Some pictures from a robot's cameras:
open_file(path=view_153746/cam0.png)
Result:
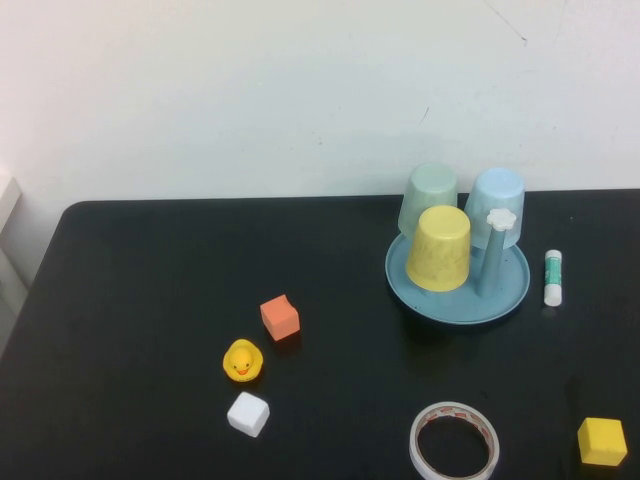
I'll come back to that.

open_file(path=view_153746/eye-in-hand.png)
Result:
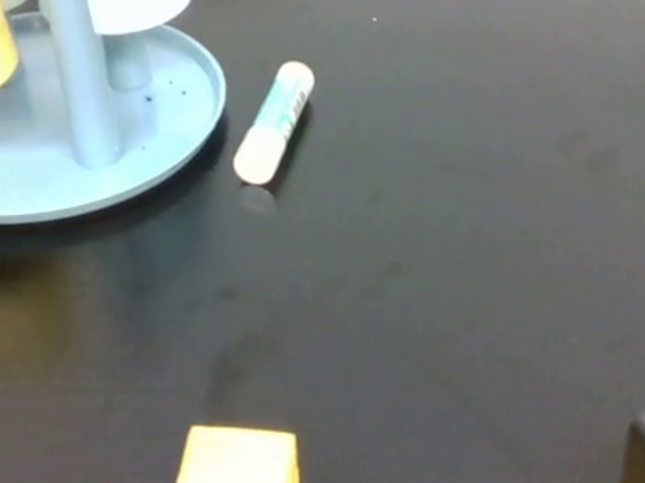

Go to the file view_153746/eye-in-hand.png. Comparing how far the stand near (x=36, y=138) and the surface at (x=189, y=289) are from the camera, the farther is the stand near (x=36, y=138).
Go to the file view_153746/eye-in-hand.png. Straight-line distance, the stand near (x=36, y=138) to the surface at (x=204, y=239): 11.1 centimetres.
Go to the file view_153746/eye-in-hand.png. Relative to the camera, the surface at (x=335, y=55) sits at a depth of 53.8 centimetres.
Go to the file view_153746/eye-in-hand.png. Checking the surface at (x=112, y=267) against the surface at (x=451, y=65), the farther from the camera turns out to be the surface at (x=451, y=65).
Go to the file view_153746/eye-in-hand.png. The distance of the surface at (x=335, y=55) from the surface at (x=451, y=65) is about 6.4 centimetres.
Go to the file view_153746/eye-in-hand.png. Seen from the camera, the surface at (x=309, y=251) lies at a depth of 42.0 centimetres.
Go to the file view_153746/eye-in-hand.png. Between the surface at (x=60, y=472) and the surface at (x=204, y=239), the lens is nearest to the surface at (x=60, y=472).
